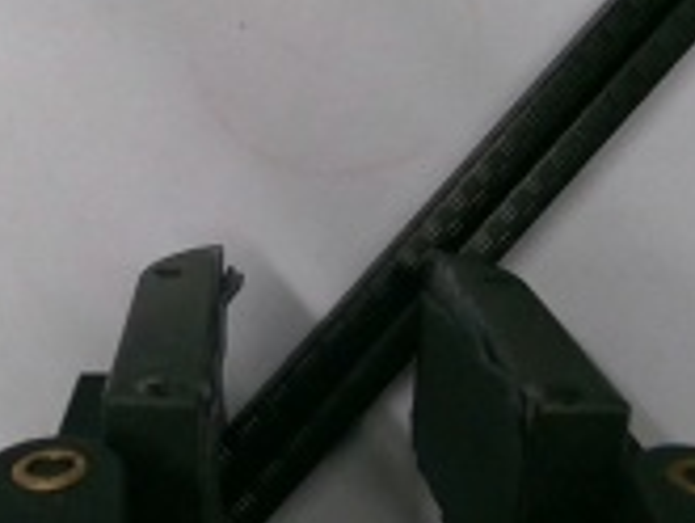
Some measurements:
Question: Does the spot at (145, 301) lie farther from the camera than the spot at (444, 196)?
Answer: No

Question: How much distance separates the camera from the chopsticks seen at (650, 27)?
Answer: About 0.126 m

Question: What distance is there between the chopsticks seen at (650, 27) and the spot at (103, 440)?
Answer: About 0.092 m

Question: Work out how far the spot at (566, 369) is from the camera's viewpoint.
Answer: About 0.075 m

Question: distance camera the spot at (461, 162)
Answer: About 0.119 m

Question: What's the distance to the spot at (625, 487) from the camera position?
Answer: About 0.070 m

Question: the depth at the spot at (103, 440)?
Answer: About 0.070 m

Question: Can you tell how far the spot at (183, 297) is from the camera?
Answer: About 0.085 m

